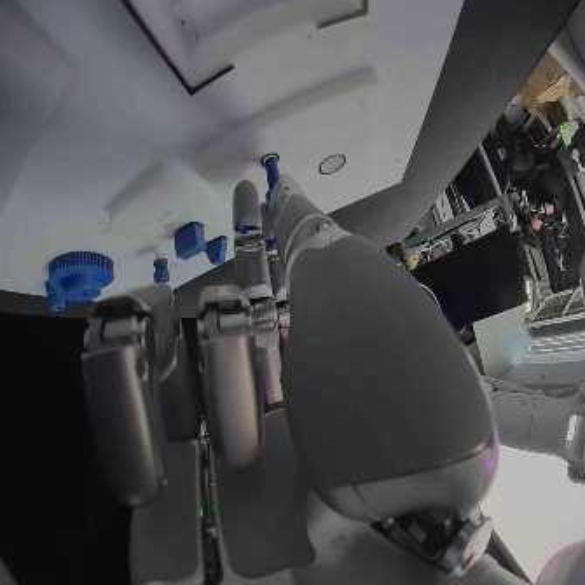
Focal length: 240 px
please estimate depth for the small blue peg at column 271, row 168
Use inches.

5.2 inches

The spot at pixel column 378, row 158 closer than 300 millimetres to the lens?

Yep

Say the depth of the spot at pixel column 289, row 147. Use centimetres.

13.4 centimetres

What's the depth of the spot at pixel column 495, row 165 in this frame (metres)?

0.863 metres

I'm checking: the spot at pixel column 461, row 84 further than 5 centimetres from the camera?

Yep

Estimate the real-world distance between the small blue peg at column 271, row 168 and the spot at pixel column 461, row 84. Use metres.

0.155 metres

